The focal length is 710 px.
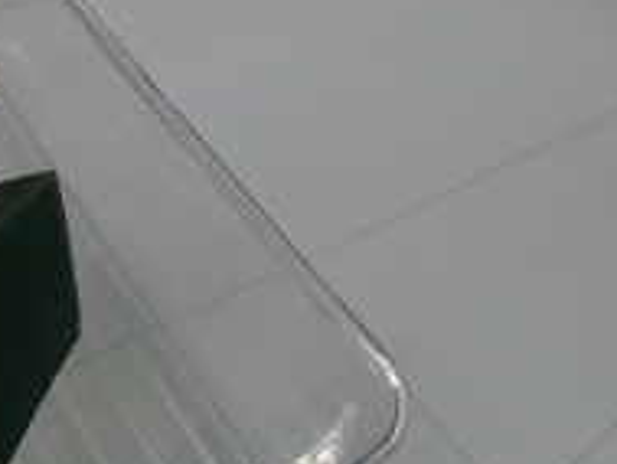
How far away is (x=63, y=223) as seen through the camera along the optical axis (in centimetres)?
9.7

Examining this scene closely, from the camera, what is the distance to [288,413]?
0.17m

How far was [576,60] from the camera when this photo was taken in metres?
0.32

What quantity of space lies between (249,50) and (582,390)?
0.17m

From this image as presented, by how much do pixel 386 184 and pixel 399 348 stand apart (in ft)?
0.22

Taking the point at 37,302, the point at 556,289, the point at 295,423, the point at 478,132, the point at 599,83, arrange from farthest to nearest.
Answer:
the point at 599,83
the point at 478,132
the point at 556,289
the point at 295,423
the point at 37,302

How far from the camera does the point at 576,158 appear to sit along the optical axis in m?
0.27

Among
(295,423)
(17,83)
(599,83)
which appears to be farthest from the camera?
(599,83)

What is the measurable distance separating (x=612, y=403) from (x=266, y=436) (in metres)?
0.10

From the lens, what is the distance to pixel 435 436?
0.581 feet

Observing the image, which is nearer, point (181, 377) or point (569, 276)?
point (181, 377)

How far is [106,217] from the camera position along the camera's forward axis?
21.0cm

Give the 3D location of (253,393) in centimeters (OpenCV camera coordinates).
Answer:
(-1.4, 4.1, 17.7)

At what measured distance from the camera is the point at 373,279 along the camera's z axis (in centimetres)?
21.0

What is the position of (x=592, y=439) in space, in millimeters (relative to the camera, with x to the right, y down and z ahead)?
(76, 55, 183)

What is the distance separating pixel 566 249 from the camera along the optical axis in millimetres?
232

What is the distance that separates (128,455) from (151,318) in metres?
0.04

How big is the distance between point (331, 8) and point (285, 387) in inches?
7.52

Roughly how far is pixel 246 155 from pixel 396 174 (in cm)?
5.1

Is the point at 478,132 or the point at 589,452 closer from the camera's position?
the point at 589,452

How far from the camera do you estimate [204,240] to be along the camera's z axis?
0.688ft

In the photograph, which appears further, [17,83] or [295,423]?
[17,83]

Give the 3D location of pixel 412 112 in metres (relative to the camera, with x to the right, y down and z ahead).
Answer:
(0.040, -0.045, 0.270)
